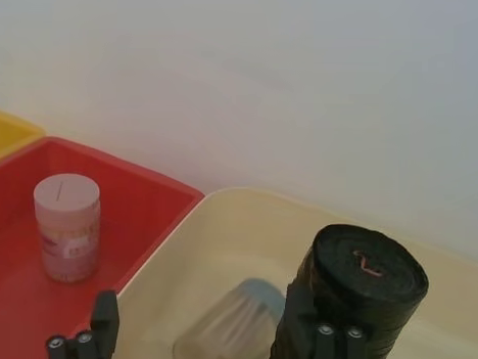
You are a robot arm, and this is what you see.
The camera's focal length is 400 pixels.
the pale pink-lidded jar located at (x=67, y=208) width, estimated - 43 millimeters
the pale pink-lidded jar located at (x=67, y=208) estimated length - 87 millimeters
